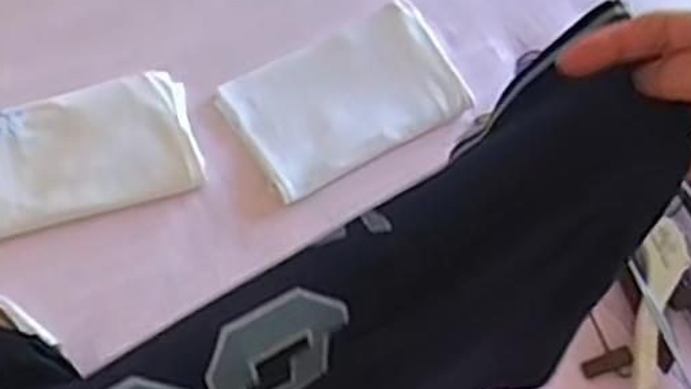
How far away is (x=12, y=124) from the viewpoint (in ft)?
3.221

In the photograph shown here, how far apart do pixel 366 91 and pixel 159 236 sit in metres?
0.260

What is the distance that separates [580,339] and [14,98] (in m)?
0.658

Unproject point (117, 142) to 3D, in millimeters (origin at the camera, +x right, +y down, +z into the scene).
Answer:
(-234, -53, 983)

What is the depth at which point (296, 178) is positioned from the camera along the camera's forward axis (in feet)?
3.215

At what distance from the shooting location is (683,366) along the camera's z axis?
36.08 inches

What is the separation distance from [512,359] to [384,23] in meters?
0.545

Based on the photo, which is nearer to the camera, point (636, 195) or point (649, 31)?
point (649, 31)

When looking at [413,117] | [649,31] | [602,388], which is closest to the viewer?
[649,31]

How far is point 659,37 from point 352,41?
649 mm

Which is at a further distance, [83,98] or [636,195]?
[83,98]

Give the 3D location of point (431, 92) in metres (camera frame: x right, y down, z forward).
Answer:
(0.091, -0.107, 1.022)

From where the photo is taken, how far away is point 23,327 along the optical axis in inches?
34.78

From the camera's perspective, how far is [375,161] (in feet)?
3.289

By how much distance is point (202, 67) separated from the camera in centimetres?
106.1

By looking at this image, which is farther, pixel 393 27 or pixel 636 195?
pixel 393 27

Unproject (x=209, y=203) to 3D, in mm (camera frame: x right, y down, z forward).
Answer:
(-138, 10, 969)

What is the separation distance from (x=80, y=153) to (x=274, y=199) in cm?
20.5

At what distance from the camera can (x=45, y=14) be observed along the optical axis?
1.104m

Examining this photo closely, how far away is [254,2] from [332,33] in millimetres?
107

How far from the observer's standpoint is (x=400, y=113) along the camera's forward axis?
3.308 feet

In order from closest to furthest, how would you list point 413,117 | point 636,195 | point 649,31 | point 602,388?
point 649,31
point 636,195
point 602,388
point 413,117

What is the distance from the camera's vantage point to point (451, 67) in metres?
1.041
